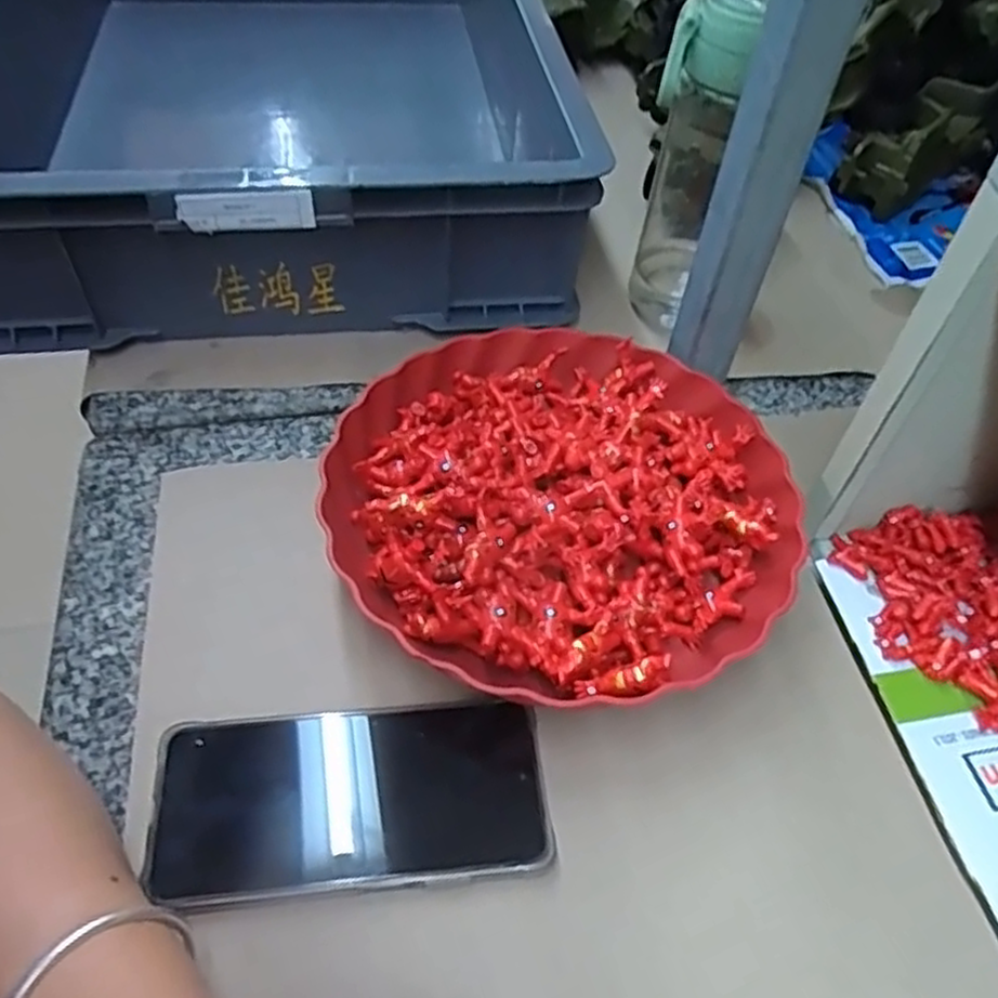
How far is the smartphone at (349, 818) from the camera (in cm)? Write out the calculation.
Opposite edges: (150, 826), (542, 779)
Actual size across the view ≈ 17.1 cm
Apparent size = sqrt((542 - 150)^2 + (826 - 779)^2) = 395 px
Focal length ≈ 820 px
Distance from the camera = focal length * actual size / apparent size = 820 * 17.1 / 395 = 35.5 cm
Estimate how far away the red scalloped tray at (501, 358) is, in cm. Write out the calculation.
Opposite edges: (314, 512), (802, 512)
Actual size across the view ≈ 26.3 cm
Apparent size = 802 - 314 = 488 px
Distance from the camera = focal length * actual size / apparent size = 820 * 26.3 / 488 = 44.2 cm
